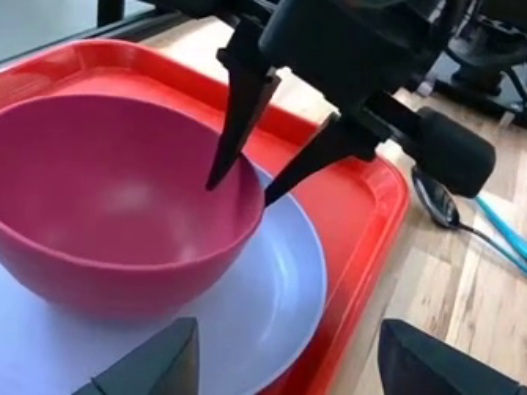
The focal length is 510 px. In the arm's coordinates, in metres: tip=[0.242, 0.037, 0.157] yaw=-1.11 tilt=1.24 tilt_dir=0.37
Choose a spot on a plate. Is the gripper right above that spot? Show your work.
Plate: at (3, 347)
Going straight down, the gripper lands: below the image
Gap right in the image ≈ -0.109 m
Gap up in the image ≈ 0.104 m
Image right, in the arm's axes = (cos(yaw), sin(yaw)) = (cos(-1.11), sin(-1.11)) = (0.445, -0.896)
Image up, in the arm's axes = (-sin(yaw), cos(yaw)) = (0.896, 0.445)
Move = gap right × image right + gap up × image up = -0.109 × (0.445, -0.896) + 0.104 × (0.896, 0.445) = (0.045, 0.144) m
Target = tip + move = (0.242, 0.037) + (0.045, 0.144) = (0.287, 0.181) m
Length of the move = √(0.045² + 0.144²) = 0.151 m
Lined up (within 0.02 m)? 0.151 ≥ 0.02, so no
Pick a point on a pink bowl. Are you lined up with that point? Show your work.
Pink bowl: at (109, 230)
Going straight down, the gripper lands: below the image
Gap right in the image ≈ -0.071 m
Gap up in the image ≈ 0.177 m
Image right, in the arm's axes = (cos(yaw), sin(yaw)) = (cos(-1.11), sin(-1.11)) = (0.445, -0.896)
Image up, in the arm's axes = (-sin(yaw), cos(yaw)) = (0.896, 0.445)
Move = gap right × image right + gap up × image up = -0.071 × (0.445, -0.896) + 0.177 × (0.896, 0.445) = (0.127, 0.142) m
Target = tip + move = (0.242, 0.037) + (0.127, 0.142) = (0.369, 0.179) m
Length of the move = √(0.127² + 0.142²) = 0.191 m
Lined up (within 0.02 m)? 0.191 ≥ 0.02, so no
